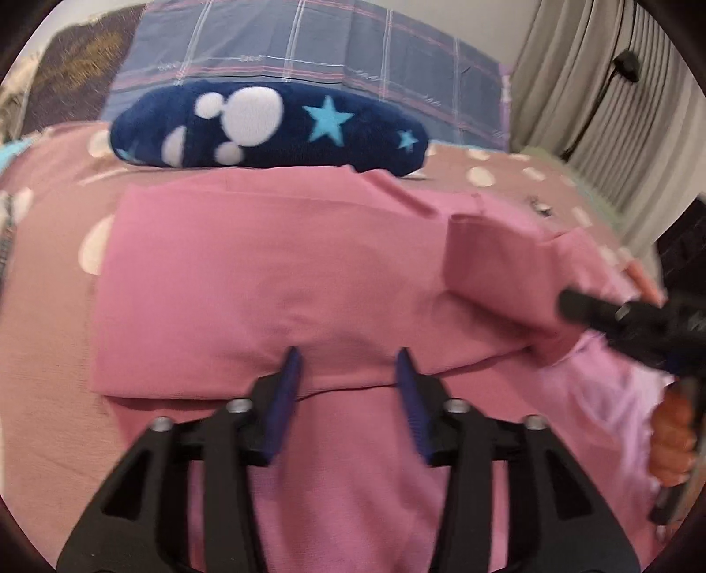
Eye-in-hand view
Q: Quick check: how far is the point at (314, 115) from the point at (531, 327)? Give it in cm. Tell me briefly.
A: It's about 26.3 centimetres.
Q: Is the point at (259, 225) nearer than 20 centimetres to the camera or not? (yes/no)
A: yes
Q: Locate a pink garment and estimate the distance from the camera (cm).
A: (274, 282), 12.8 centimetres
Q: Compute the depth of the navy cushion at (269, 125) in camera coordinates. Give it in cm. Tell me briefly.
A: It's about 22.1 centimetres away.
